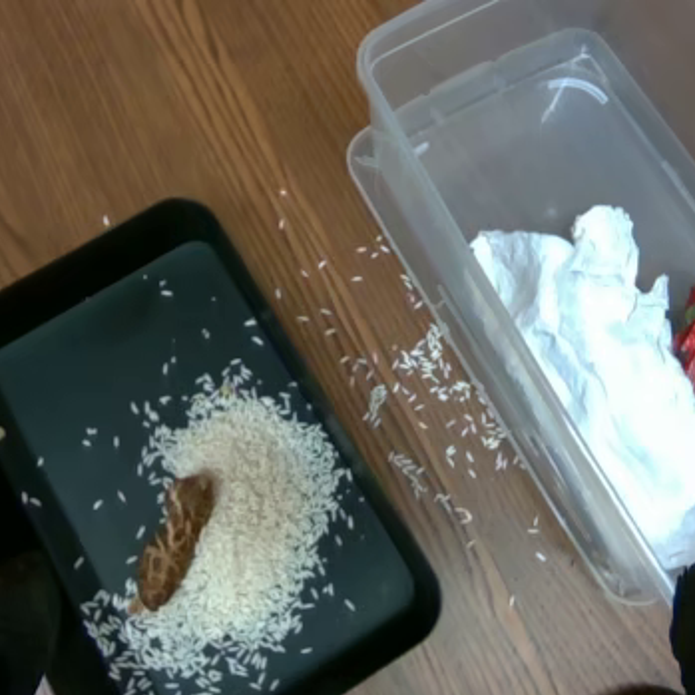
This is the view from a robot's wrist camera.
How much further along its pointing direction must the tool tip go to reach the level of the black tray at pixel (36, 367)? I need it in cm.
around 26.6 centimeters
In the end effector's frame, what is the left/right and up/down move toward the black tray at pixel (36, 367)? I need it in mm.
left 194 millimeters; down 97 millimeters
